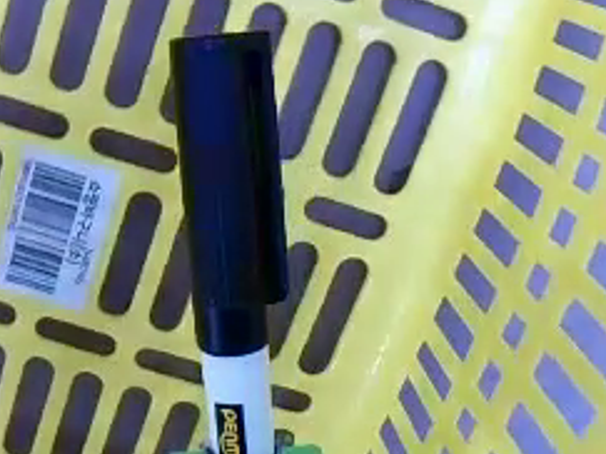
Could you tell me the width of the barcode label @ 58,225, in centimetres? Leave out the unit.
2.5
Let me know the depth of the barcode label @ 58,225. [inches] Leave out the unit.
8.8
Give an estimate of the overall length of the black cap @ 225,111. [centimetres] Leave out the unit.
4.7
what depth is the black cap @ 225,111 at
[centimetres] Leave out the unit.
12.7
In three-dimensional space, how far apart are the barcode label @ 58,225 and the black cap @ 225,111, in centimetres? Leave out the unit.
10.6
